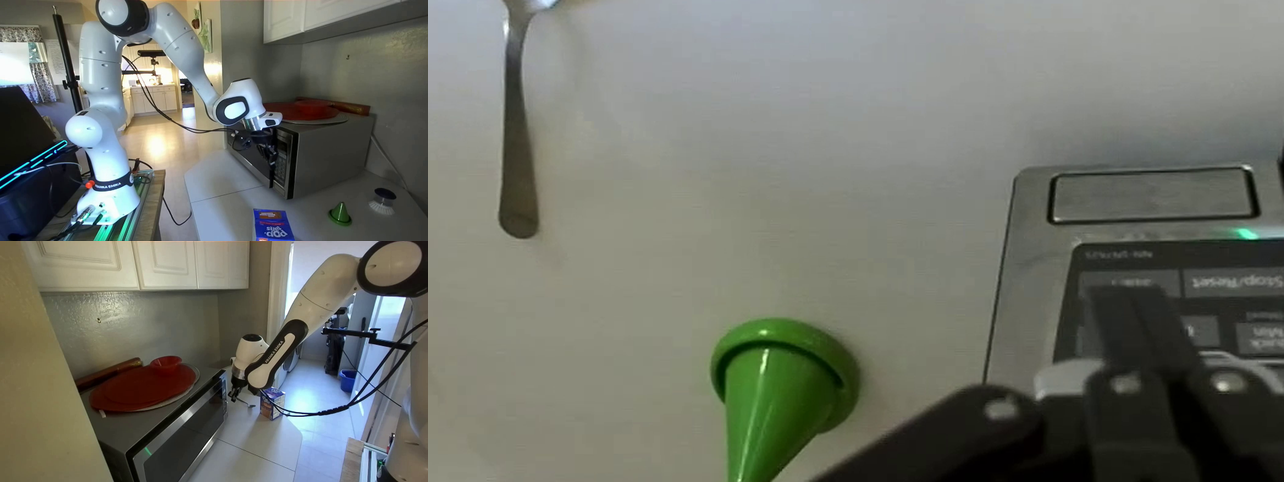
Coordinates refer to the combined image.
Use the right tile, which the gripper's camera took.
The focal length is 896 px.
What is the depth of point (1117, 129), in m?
0.325
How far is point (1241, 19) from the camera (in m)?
0.295
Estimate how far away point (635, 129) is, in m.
0.352
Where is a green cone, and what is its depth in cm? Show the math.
Pixel: (779, 400)
Edges: (725, 413), (857, 394)
Size in the image = √((857 − 725)² + (413 − 394)²) = 133 px
Actual size ≈ 6.0 cm
Distance = focal length × actual size ÷ size in the image = 896 × 6.0 ÷ 133 = 40.4 cm
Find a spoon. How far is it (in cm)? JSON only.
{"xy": [516, 69], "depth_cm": 34.0}
